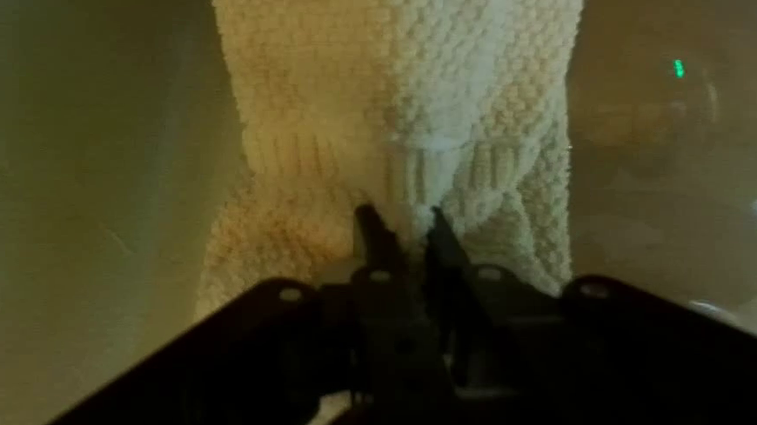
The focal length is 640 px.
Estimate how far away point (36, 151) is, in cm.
37.2
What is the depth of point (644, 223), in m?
0.256
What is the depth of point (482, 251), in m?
0.166
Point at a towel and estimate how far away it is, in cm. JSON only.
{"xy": [397, 28], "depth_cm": 14.8}
